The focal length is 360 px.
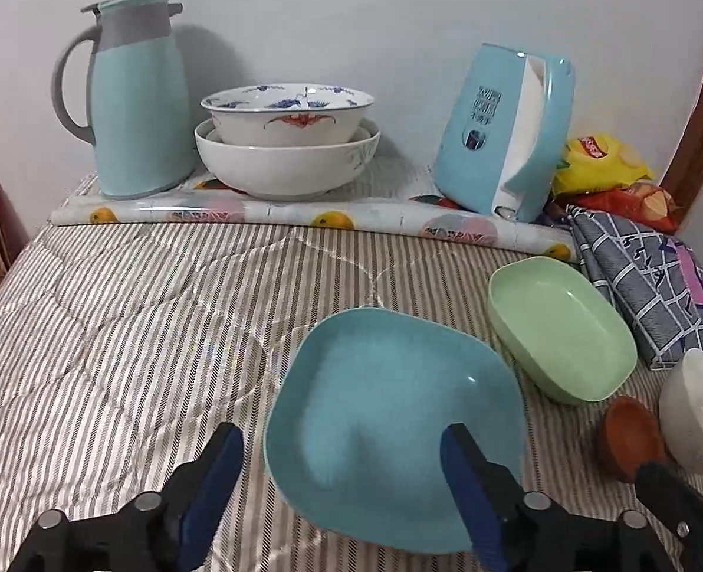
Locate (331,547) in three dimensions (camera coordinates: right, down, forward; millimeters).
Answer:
(-10, 137, 156)

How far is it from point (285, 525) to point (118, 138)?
1.279ft

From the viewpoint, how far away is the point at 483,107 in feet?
1.076

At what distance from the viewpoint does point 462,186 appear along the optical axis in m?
0.383

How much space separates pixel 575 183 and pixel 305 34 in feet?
1.263

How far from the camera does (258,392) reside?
0.219 metres

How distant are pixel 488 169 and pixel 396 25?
221 mm

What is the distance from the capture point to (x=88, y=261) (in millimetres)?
285

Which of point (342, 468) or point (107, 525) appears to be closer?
point (107, 525)

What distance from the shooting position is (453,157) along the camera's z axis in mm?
377

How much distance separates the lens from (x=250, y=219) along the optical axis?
329mm

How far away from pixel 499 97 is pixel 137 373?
402mm

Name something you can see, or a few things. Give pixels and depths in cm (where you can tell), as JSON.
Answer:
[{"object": "rolled fruit-print mat", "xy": [289, 215], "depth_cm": 33.0}, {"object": "brown bowl", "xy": [631, 437], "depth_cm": 20.3}, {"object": "light-blue thermos jug", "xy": [136, 97], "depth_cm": 29.0}, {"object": "blue kettle", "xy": [508, 133], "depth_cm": 32.1}, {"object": "white bowl", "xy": [702, 410]}, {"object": "striped quilt", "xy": [124, 351], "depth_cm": 22.5}]

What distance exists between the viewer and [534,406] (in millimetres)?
232

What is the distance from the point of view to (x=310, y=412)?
20.2 centimetres

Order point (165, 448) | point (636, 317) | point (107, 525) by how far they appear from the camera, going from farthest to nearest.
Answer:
1. point (636, 317)
2. point (165, 448)
3. point (107, 525)

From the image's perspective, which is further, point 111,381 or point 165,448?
point 111,381

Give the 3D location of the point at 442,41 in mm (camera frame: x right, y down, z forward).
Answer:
(116, -319, 379)
